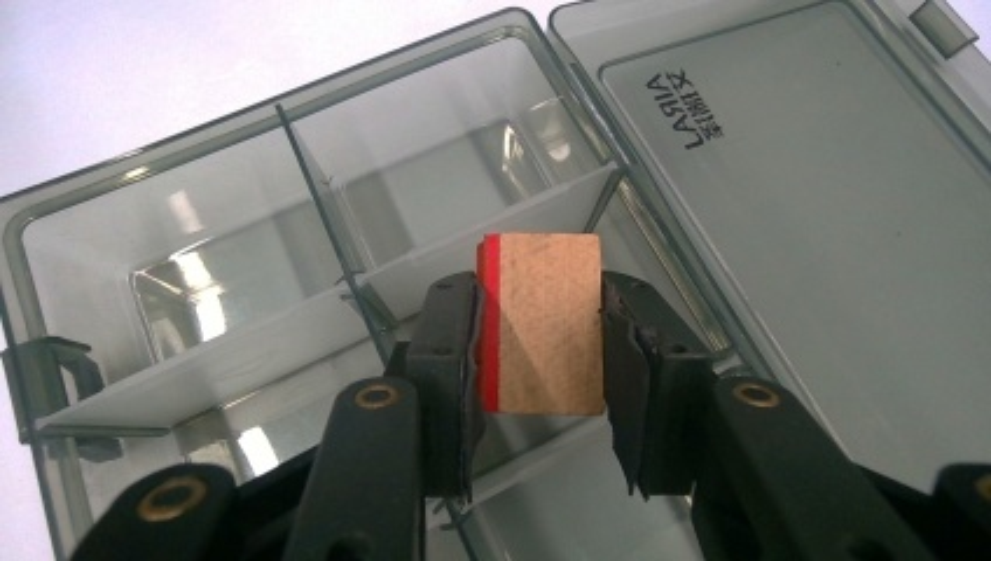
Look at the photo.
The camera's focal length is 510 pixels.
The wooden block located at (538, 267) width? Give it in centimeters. Probably around 1.9 centimeters.
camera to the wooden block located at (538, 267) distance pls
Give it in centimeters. Looks like 8.5 centimeters.
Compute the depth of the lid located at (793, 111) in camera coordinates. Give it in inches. I'd estimate 6.3 inches.
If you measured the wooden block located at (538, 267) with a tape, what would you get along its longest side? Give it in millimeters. Around 29 millimeters, longest side.
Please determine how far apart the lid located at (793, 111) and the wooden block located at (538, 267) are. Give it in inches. ~5.0 inches
